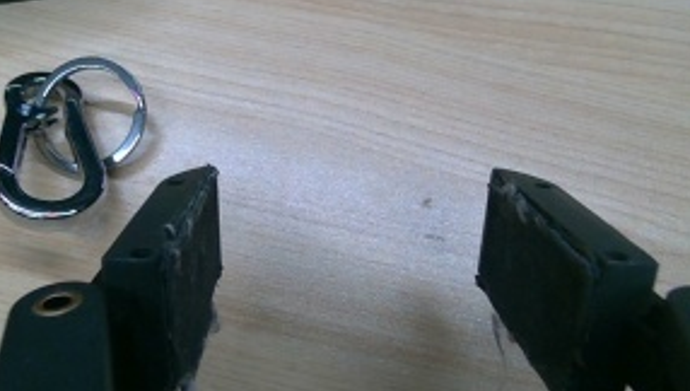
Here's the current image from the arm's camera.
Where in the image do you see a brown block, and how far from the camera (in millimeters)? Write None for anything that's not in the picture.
None
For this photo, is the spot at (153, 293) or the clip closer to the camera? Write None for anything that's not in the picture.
The spot at (153, 293)
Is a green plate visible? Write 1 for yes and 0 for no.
0
